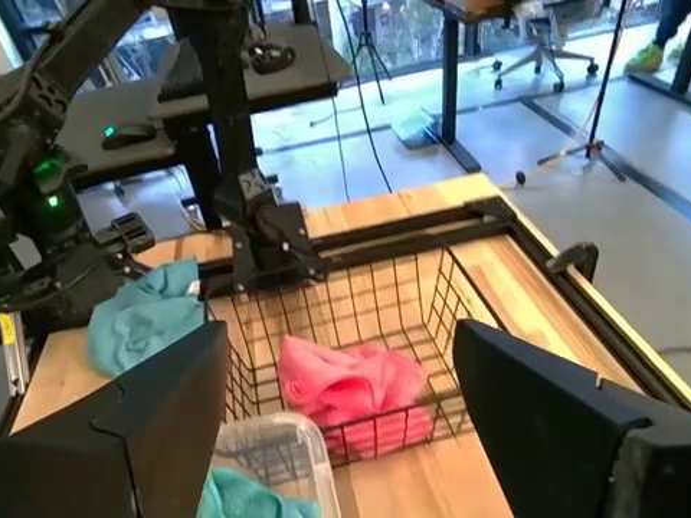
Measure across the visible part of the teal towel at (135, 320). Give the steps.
Physical span ≈ 15.9 cm
Opposite edges: (88, 349), (189, 289)
Span in the image = √((189 - 88)² + (349 - 289)²) = 117 px
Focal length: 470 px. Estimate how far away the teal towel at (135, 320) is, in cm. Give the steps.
Depth = focal length × physical span / span in the image = 470 × 15.9 / 117 = 63.9 cm
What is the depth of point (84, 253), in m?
0.480
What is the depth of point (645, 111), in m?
2.698
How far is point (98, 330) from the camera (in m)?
0.649
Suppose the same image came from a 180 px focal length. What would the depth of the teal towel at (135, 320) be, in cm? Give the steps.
Depth = focal length × physical span / span in the image = 180 × 15.9 / 117 = 24.5 cm
